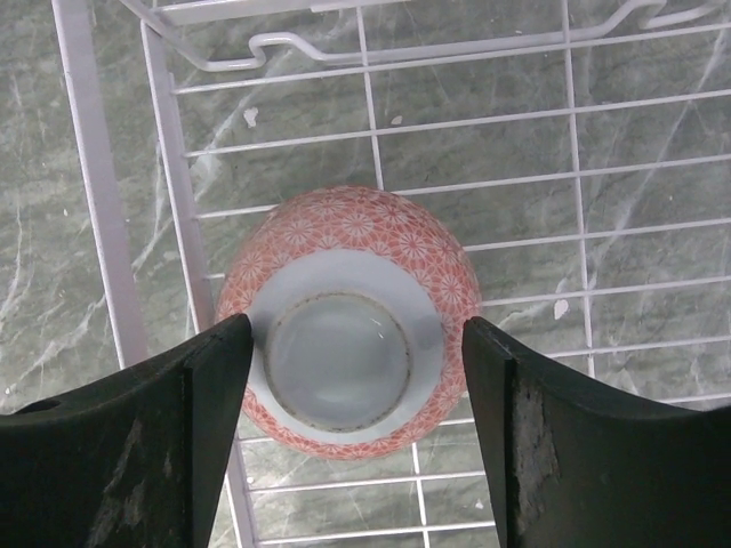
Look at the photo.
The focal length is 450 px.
Prompt: Give the lateral move that would center the gripper on the pink bowl seen at 379,223. Use cm.
Response: right 0.5 cm

Prompt: Straight-line distance, gripper fingertips to the red-patterned bowl seen at 356,288?
A: 5.9 cm
B: 1.3 cm
C: 2.7 cm
Response: B

Prompt: Is the pink bowl seen at 379,223 still farther away than 7 cm along the line the tool tip is pointing?
A: Yes
B: No
Response: B

